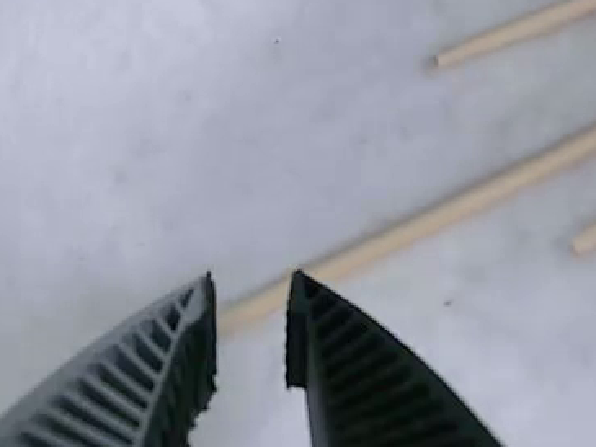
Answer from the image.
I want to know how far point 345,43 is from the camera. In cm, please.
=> Approximately 17 centimeters.
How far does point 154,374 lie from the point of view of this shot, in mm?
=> Approximately 110 millimeters.
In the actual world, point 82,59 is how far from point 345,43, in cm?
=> Approximately 7 centimeters.
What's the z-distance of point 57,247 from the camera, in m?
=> Approximately 0.17 meters.
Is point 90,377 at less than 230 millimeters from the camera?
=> Yes.
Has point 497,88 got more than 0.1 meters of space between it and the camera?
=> Yes.
